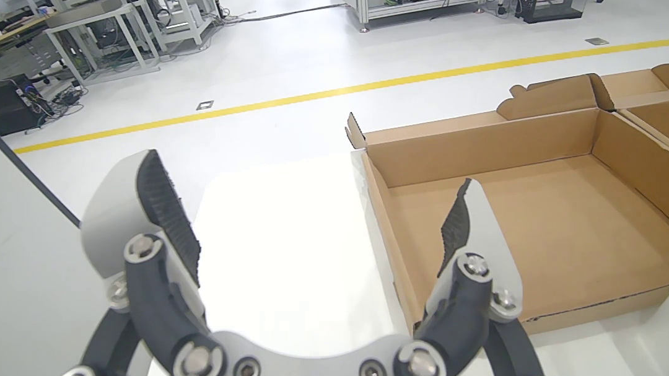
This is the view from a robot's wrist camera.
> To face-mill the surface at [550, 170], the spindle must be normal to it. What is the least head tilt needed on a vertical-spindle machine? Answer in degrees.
2 deg
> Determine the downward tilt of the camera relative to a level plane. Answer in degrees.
46 deg
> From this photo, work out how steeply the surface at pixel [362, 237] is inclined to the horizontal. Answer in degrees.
0 deg
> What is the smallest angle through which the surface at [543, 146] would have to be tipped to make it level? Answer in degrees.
68 deg
